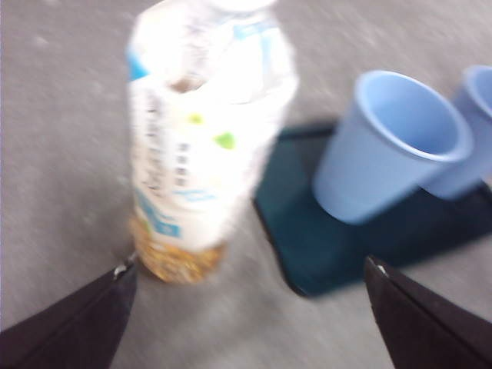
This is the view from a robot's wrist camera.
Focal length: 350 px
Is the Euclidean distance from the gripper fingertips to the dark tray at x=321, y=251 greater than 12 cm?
Yes
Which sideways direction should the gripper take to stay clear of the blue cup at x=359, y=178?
left
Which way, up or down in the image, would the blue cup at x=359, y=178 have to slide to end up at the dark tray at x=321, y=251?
down
